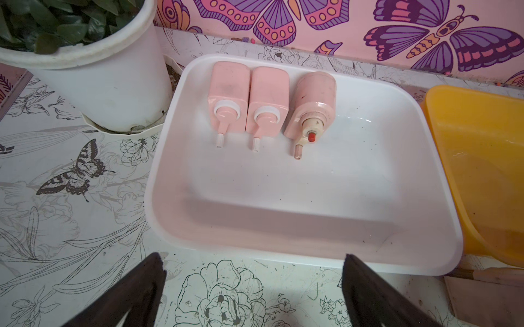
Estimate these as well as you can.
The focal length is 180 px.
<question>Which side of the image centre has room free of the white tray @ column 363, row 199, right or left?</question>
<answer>Left.</answer>
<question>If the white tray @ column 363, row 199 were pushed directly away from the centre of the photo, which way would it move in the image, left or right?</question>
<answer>Right.</answer>
